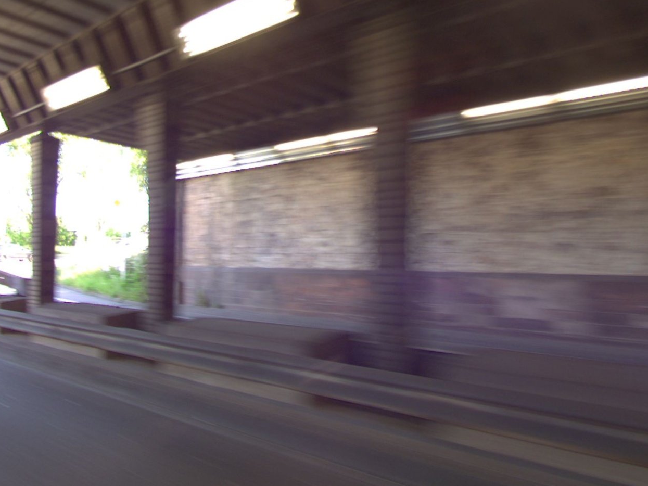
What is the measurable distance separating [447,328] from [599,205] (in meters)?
3.44

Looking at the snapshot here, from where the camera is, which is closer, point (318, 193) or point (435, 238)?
point (435, 238)

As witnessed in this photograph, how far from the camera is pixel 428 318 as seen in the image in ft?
36.0

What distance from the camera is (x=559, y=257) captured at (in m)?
9.74

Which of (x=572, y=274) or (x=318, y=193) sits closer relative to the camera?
(x=572, y=274)

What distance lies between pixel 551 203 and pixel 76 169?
241 feet

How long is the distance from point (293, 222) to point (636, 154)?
23.9ft

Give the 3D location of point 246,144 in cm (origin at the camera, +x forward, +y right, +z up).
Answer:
(1300, -197, 243)

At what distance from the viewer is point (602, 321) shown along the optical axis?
923 centimetres

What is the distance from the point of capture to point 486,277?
34.3 feet

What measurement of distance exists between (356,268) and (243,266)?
3.58 meters

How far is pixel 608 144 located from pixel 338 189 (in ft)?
18.0

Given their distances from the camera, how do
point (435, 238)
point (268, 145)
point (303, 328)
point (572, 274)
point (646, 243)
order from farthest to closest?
point (268, 145) > point (303, 328) > point (435, 238) > point (572, 274) > point (646, 243)

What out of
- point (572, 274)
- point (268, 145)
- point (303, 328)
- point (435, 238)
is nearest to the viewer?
point (572, 274)

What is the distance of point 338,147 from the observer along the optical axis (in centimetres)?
1207

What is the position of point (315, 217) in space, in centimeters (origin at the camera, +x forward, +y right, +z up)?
(1288, -23, 61)

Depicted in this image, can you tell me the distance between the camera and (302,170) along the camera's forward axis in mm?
13155

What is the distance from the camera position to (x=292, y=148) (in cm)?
1271

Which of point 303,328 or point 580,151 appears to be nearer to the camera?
point 580,151

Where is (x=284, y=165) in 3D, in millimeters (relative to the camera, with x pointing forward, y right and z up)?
(13313, -1031, 1935)

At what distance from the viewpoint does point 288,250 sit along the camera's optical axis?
13371mm

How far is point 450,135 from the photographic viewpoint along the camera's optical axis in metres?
10.8

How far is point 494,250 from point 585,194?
1.82m
